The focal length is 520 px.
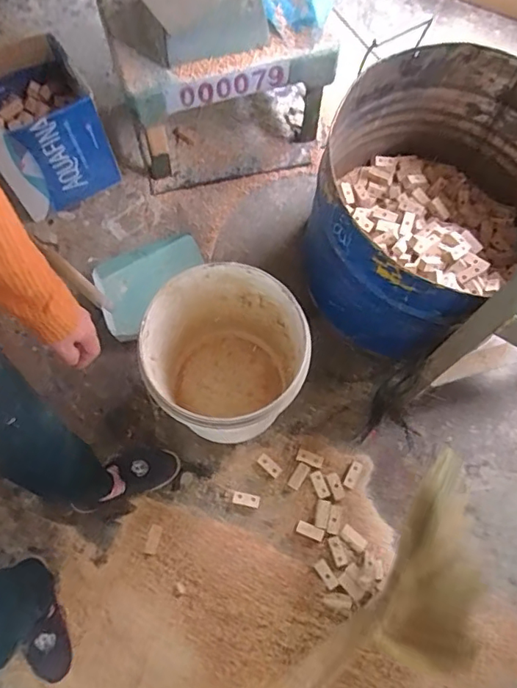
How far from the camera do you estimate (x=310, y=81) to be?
4.060 feet

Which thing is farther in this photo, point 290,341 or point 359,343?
point 359,343

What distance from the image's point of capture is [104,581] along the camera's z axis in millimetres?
1141

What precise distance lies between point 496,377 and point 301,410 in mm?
489

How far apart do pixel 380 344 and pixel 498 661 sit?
28.12 inches

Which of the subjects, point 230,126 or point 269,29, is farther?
point 230,126

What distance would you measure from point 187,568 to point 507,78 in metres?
1.27

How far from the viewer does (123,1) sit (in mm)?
1214

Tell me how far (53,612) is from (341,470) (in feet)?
2.21

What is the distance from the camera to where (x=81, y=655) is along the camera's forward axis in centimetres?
109.3

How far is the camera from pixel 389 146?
1.38 m

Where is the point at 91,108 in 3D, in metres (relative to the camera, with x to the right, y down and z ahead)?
(-0.385, -0.544, 1.207)

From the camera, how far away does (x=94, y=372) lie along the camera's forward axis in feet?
4.19

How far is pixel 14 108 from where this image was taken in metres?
1.30

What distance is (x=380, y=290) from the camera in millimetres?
1037

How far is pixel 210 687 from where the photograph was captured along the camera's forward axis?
1082mm

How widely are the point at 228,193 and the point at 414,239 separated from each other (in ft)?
1.74

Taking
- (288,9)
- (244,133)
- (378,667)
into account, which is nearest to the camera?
(378,667)

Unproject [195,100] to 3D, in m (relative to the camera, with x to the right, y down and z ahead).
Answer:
(-0.144, -0.560, 1.201)

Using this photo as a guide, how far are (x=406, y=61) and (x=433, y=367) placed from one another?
25.93 inches

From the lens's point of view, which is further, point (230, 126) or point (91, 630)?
point (230, 126)

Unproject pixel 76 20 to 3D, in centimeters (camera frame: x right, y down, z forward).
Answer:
(-56.9, -100.9, 163.5)

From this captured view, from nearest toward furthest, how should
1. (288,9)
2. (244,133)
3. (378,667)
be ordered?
(378,667) → (288,9) → (244,133)
